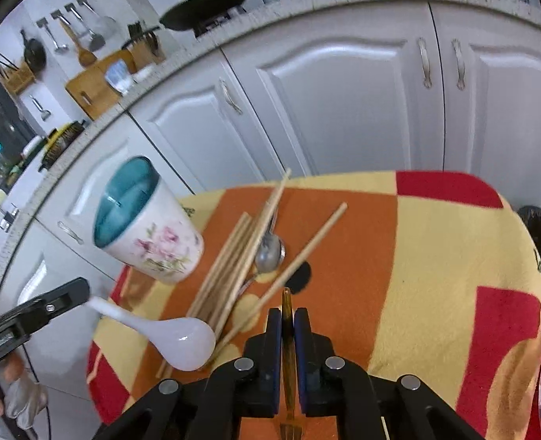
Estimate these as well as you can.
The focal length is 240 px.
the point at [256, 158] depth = 72 centimetres.
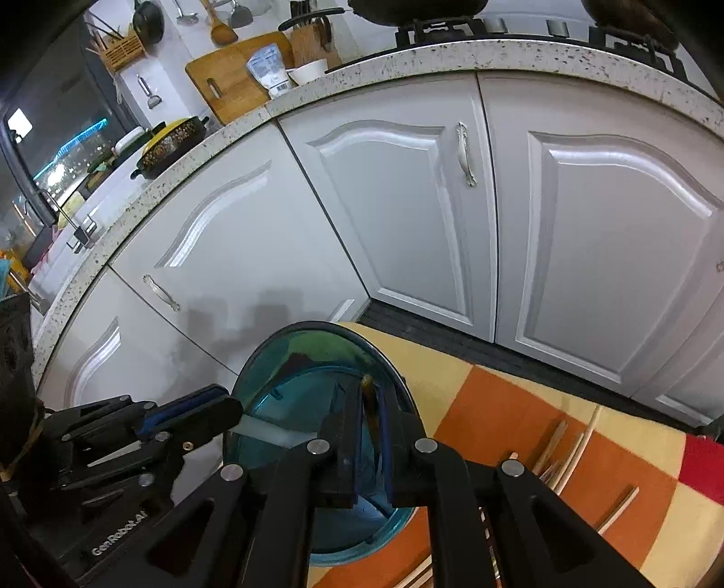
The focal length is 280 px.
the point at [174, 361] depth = 51 centimetres.
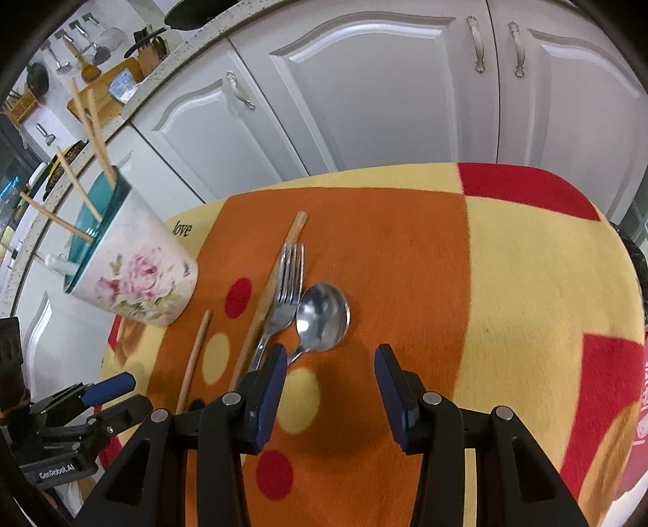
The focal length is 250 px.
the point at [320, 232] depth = 20 centimetres.
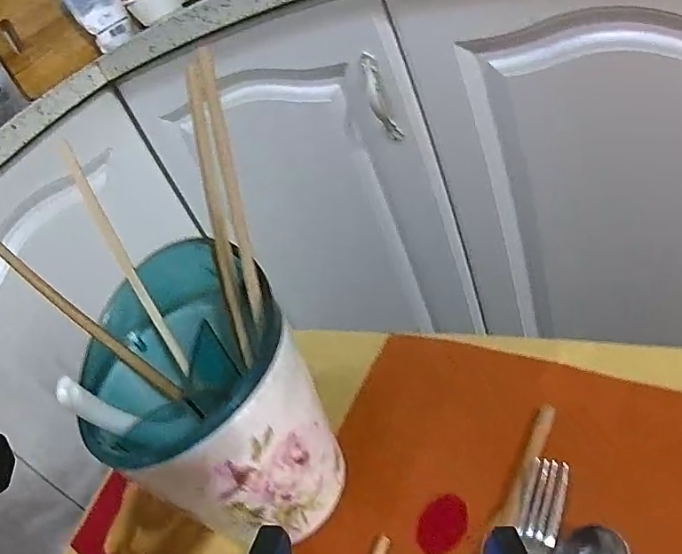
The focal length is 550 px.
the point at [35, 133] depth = 64 centimetres.
